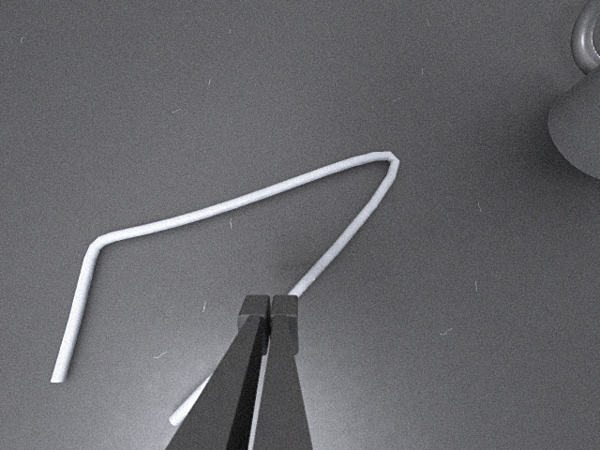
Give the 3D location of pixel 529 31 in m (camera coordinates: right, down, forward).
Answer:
(0.175, -0.148, 0.219)

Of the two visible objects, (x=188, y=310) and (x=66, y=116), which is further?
(x=66, y=116)

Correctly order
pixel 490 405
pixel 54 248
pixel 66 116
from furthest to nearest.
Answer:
pixel 66 116, pixel 54 248, pixel 490 405

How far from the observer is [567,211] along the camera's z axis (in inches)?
6.90

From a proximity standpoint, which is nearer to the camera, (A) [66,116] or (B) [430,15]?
(A) [66,116]

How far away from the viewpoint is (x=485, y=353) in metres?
0.151

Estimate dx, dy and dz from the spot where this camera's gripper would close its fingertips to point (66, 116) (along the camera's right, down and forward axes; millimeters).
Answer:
(-144, -108, 74)

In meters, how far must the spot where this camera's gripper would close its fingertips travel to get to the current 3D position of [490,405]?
0.123

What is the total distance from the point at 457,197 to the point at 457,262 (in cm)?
4.1

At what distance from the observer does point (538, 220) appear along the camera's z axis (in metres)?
0.173

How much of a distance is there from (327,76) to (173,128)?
112 millimetres

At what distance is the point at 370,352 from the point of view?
0.492ft

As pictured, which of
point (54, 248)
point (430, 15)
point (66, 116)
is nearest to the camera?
point (54, 248)

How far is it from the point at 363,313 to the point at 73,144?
20.8cm

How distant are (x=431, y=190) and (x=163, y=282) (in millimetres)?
168

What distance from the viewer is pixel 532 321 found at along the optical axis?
156 millimetres

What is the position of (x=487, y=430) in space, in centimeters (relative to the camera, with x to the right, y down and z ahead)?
(9.2, 10.1, 14.0)

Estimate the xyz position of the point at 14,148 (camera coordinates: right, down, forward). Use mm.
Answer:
(-182, -49, 183)

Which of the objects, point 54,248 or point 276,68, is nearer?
point 54,248

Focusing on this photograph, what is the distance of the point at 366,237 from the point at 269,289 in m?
0.063

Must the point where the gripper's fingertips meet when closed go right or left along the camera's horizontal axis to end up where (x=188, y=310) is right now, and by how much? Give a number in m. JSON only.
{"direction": "left", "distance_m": 0.049}

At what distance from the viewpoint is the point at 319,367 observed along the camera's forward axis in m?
0.148

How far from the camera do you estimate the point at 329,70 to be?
0.205 m

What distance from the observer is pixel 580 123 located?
0.563 feet

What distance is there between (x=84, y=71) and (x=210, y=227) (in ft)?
0.495

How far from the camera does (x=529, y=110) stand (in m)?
0.197

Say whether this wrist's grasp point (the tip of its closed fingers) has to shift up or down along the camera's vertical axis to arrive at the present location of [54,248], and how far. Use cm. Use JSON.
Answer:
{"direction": "up", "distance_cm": 2.2}
